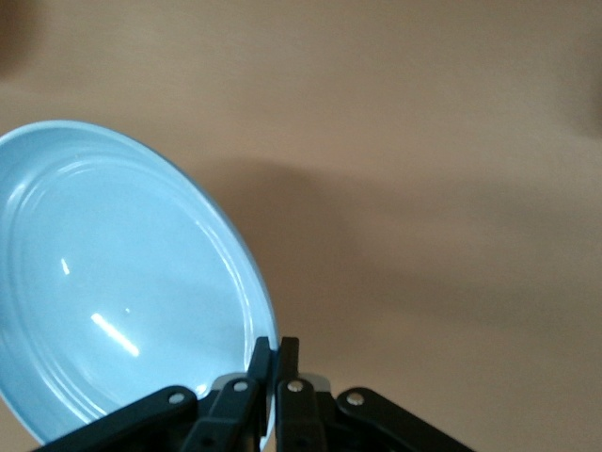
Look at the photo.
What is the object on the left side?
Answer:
It is a light blue plate.
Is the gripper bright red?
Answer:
No, the gripper is black.
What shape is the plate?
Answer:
Round
What distance is the blue plate at [122, 282] from the camera at, in cm? Reply in plain English.
Answer:
Close to 16.1 centimeters.
How far do you reckon the blue plate at [122, 282] is from the spot at pixel [486, 108], in cm? Reply in plain English.
Answer:
Somewhere around 28.1 centimeters.
